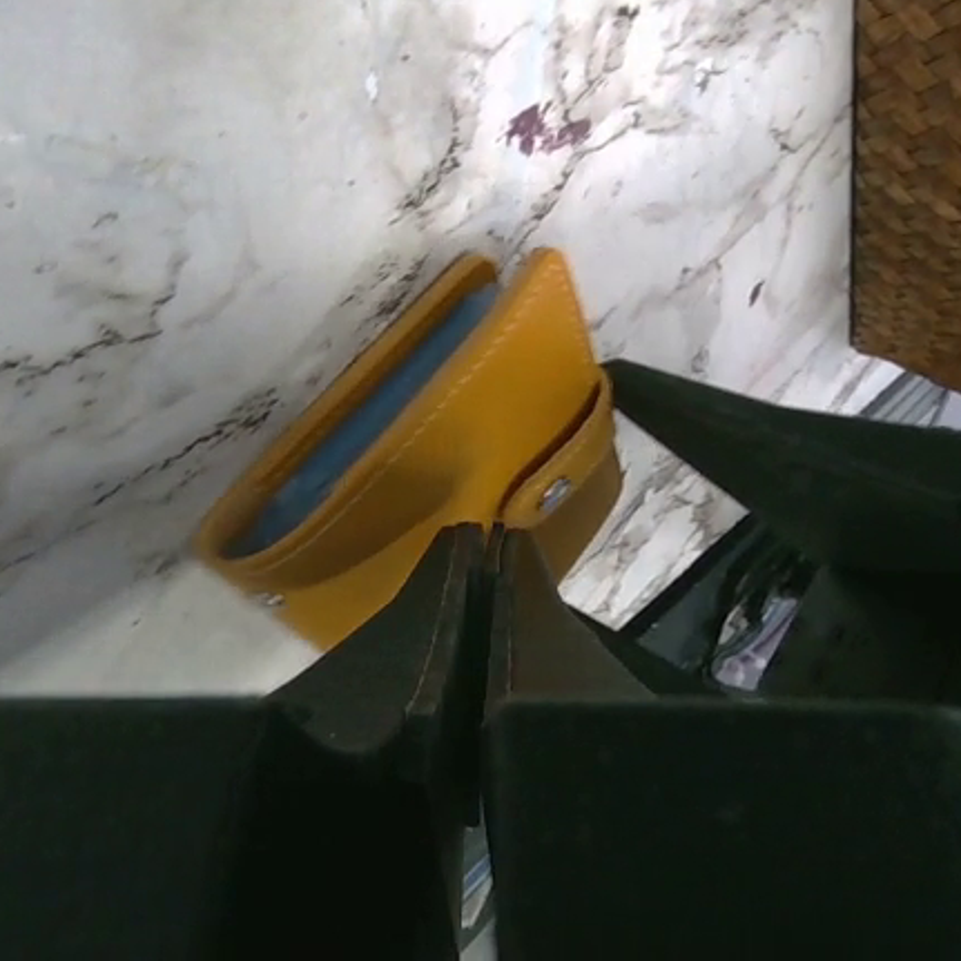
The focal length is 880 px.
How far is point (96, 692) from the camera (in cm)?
14.0
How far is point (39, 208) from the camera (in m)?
0.097
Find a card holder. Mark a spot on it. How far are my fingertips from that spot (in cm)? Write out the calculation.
Where the fingertips would meet: pixel (489, 547), depth ≈ 14.9 cm
Card holder: pixel (473, 415), depth ≈ 15.7 cm
Ahead = object depth - fingertip depth = 15.7 - 14.9 = 0.8 cm
Right of the fingertips ≈ -0.3 cm
Down from the fingertips ≈ -2.3 cm
Total distance = √(ahead² + right² + down²) = √(0.8² + (-0.3)² + (-2.3)²) = 2.5 cm
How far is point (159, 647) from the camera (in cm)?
14.7
